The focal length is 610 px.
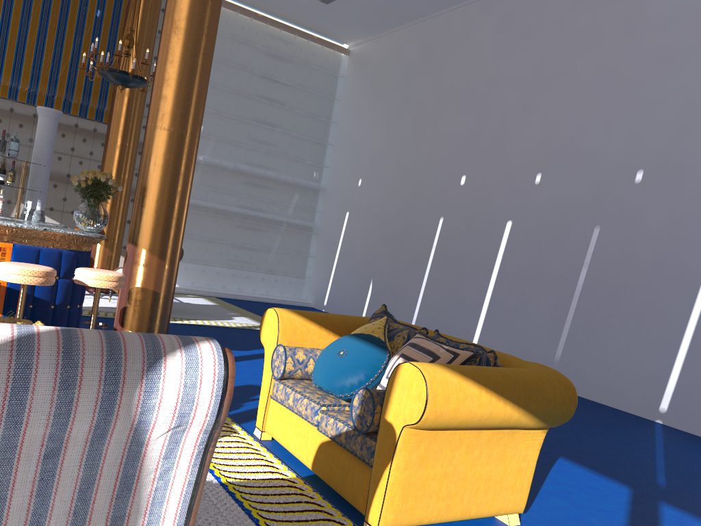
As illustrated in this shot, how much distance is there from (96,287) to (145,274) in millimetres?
752

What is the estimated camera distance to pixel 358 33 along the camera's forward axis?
12633mm

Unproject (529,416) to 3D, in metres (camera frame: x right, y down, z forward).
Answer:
(0.79, 0.69, 2.87)

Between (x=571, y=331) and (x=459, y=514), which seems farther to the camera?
(x=571, y=331)

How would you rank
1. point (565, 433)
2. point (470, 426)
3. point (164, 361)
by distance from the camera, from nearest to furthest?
point (164, 361) → point (470, 426) → point (565, 433)

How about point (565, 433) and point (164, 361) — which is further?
point (565, 433)

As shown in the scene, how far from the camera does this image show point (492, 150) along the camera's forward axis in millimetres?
9389

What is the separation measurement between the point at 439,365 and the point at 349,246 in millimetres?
9789

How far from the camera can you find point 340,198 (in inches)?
510

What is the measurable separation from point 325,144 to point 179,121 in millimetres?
7995

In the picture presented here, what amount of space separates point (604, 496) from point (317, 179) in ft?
34.2

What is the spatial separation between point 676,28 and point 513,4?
2951 millimetres

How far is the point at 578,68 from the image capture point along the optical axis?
324 inches

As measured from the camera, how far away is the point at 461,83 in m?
10.2

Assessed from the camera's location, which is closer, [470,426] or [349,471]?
[470,426]

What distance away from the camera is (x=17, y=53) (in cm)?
1007

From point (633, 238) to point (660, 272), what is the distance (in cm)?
55

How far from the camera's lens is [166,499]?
4.76 feet

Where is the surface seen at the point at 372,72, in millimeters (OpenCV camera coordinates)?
(188, -4061, 12553)

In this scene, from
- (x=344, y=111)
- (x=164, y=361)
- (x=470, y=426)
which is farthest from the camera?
(x=344, y=111)

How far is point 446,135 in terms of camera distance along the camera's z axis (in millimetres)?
10345

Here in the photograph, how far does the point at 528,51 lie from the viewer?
356 inches

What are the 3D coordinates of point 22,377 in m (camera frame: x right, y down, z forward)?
(-0.66, 0.21, 1.18)
